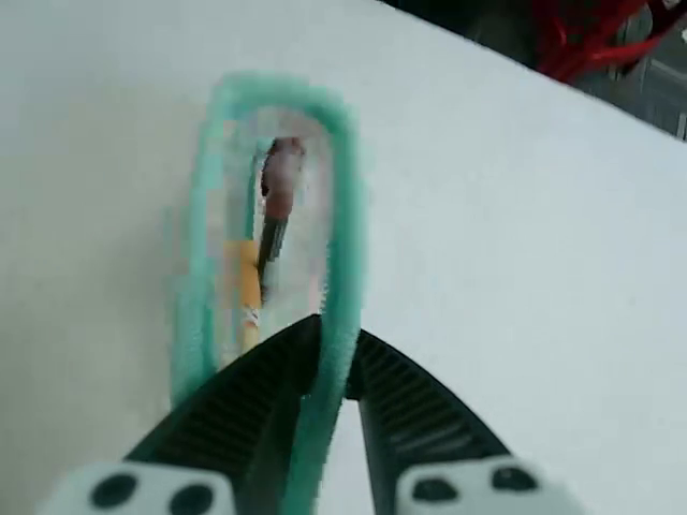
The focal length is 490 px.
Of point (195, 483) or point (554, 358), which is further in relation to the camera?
point (554, 358)

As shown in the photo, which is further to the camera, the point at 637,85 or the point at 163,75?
the point at 637,85

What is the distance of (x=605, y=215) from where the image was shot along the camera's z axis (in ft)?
1.239

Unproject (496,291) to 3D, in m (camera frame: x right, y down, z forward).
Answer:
(0.114, 0.030, 0.350)

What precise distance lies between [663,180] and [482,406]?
0.238m

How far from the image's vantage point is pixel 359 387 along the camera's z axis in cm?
11.4

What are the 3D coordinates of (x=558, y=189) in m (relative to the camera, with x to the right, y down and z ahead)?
(0.169, -0.046, 0.373)

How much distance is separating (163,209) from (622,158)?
0.349 metres

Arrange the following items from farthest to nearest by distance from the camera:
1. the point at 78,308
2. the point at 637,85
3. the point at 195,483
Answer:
the point at 637,85 > the point at 78,308 > the point at 195,483

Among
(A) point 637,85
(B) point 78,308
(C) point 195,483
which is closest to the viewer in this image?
(C) point 195,483

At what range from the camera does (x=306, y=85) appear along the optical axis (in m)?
0.347

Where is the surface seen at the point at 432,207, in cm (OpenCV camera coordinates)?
(6.8, -3.0, 35.0)

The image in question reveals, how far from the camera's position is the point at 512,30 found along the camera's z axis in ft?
4.620

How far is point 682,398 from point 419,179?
26.0 centimetres

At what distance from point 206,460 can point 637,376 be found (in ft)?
1.229

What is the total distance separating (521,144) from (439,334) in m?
0.159

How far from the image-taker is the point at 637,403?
1.179 ft

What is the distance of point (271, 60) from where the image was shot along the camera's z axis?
346 millimetres

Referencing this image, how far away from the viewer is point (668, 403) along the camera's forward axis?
1.198 feet

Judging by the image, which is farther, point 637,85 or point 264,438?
point 637,85

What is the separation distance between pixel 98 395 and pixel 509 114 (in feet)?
1.130

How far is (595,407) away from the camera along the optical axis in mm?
353

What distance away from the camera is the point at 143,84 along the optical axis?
0.327 metres
